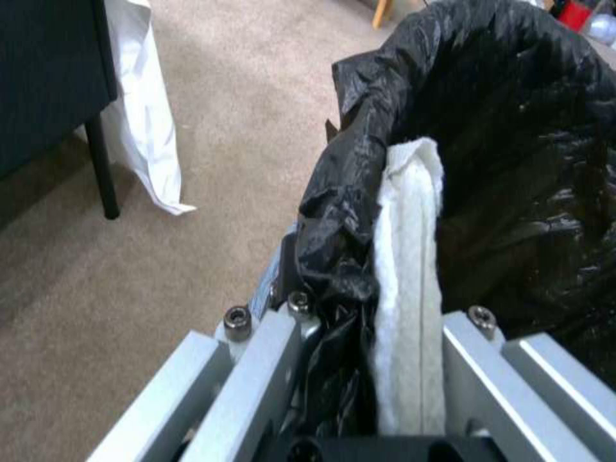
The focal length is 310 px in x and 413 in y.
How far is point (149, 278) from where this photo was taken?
56.0 cm

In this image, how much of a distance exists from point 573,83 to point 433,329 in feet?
0.457

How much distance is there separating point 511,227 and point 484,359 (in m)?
0.151

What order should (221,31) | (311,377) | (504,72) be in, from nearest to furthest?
(311,377) → (504,72) → (221,31)

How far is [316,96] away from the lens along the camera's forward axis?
1.016 m

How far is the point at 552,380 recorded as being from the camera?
72 mm

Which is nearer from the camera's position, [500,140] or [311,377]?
[311,377]

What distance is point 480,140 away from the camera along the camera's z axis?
185 millimetres

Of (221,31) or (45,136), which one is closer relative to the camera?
(45,136)

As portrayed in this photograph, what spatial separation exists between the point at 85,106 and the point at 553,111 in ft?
1.750

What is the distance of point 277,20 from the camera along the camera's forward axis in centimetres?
123.0

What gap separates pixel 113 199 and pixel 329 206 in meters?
0.607

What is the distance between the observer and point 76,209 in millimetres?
591

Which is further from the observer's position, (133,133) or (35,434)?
(133,133)

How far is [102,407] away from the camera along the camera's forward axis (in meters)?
0.445

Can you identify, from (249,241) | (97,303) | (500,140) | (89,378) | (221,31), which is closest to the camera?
(500,140)

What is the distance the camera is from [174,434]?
0.068m

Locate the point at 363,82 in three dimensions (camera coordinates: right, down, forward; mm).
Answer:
(23, -45, 127)

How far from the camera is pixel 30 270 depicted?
1.686 ft

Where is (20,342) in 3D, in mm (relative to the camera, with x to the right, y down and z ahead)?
(-422, 124, 459)

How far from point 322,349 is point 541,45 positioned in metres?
0.153

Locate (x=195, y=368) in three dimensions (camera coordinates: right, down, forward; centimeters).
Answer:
(-2.8, 2.6, 7.7)

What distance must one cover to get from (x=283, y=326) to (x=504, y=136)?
0.166m
